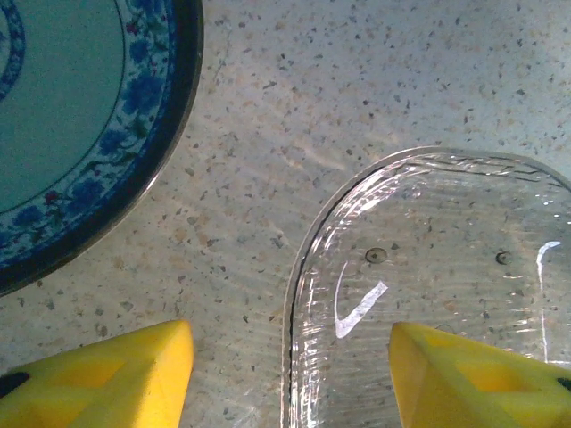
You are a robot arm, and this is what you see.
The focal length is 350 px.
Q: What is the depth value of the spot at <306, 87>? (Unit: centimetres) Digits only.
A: 12.6
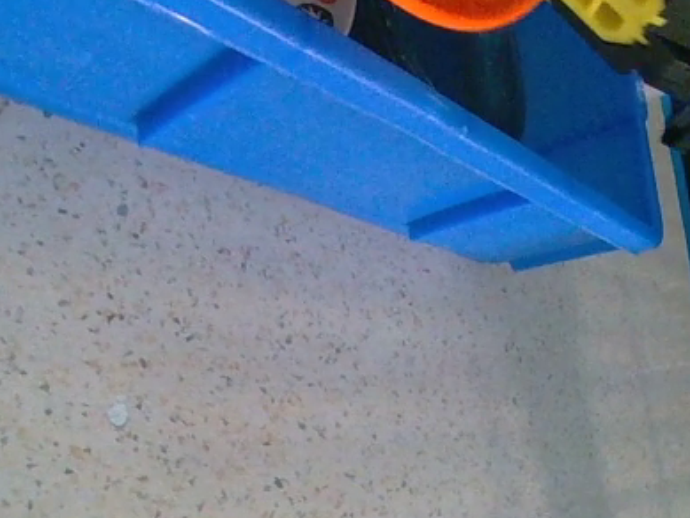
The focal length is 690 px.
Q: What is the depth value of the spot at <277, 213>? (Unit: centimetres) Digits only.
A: 29.9
